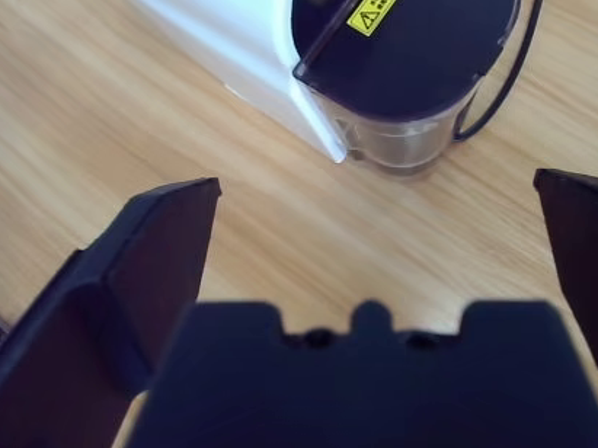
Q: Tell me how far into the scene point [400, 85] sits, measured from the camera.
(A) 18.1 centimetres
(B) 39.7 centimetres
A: (A) 18.1 centimetres
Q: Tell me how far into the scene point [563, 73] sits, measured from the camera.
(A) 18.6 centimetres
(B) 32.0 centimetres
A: (B) 32.0 centimetres
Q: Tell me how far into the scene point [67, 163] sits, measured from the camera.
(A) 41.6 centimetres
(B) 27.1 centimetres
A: (A) 41.6 centimetres
